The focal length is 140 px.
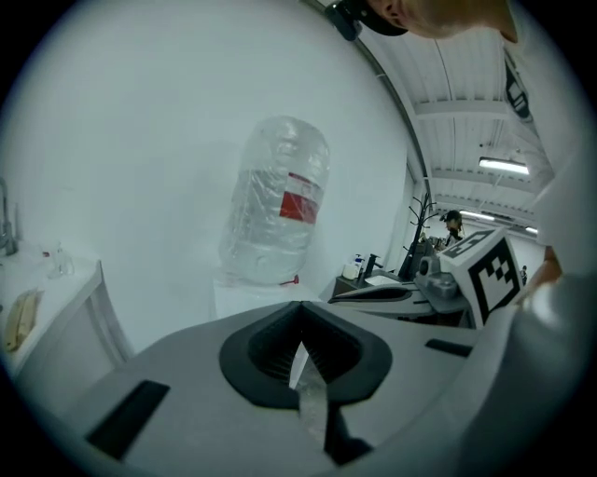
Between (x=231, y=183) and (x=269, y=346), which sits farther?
(x=231, y=183)

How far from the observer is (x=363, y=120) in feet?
2.551

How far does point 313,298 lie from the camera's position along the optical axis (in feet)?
1.344

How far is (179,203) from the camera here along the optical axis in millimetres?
353

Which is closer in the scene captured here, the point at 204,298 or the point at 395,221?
the point at 204,298

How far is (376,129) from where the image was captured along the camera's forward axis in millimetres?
903

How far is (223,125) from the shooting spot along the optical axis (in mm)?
364

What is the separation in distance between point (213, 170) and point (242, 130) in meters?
0.178

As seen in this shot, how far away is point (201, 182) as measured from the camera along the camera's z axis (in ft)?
1.244

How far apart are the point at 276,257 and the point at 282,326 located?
0.251 m

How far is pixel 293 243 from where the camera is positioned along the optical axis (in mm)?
336

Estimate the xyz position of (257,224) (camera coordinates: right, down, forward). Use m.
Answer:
(-0.090, -0.029, 0.299)

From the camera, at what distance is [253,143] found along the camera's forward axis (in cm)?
29.1

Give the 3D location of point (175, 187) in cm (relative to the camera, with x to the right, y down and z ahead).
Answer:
(-37.8, -15.2, 33.6)

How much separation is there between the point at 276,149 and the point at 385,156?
4.121 ft

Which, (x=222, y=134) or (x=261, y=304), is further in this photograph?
(x=222, y=134)

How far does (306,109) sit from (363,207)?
71.2 cm

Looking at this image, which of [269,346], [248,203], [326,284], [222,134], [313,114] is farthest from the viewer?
[326,284]

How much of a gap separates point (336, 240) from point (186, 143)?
83.1 cm

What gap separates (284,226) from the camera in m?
0.312

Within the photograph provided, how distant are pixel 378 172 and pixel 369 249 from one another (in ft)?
2.137

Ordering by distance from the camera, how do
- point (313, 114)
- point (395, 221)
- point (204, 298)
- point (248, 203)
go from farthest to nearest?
point (395, 221) → point (313, 114) → point (204, 298) → point (248, 203)

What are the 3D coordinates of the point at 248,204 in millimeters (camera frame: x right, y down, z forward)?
(-112, -73, 296)
